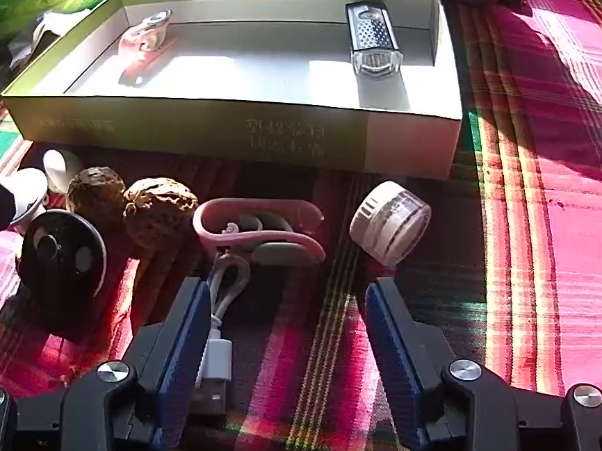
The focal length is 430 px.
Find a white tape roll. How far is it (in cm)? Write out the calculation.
Pixel: (390, 230)
Opposite edges: (366, 253), (411, 193)
Size in the image = sqrt((411 - 366)**2 + (253 - 193)**2) = 75 px
True size ~ 2.7 cm
Distance from the camera = focal length * true size / size in the image = 430 * 2.7 / 75 = 15.5 cm
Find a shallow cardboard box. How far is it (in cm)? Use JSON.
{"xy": [232, 133], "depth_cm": 18.8}
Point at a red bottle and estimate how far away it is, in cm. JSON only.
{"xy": [145, 42], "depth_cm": 27.0}
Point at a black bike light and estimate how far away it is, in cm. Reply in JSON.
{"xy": [371, 42], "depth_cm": 22.2}
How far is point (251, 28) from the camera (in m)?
0.292
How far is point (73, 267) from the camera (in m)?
0.149
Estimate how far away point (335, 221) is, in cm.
17.4
